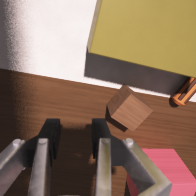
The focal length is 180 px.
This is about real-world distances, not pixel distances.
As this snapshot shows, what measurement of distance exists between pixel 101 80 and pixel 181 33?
3.27 inches

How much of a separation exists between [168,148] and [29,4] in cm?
21.6

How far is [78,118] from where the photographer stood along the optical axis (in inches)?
7.72

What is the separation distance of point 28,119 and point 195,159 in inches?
8.39

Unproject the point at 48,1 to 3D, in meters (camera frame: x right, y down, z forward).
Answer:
(-0.042, -0.082, 0.149)

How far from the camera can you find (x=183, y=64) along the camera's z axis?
130 millimetres

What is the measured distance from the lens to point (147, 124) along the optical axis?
207 mm

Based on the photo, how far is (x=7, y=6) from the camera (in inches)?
5.82

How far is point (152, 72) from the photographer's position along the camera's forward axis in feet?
0.60

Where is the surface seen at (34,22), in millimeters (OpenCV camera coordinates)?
(-55, -66, 155)

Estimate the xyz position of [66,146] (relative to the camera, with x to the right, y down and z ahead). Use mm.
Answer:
(-38, 58, 210)

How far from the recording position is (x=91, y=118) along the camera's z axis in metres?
0.20

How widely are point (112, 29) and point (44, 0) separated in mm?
74

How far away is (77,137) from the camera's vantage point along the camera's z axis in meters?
0.21

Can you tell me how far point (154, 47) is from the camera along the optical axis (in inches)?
4.87

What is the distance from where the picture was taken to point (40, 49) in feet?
0.54
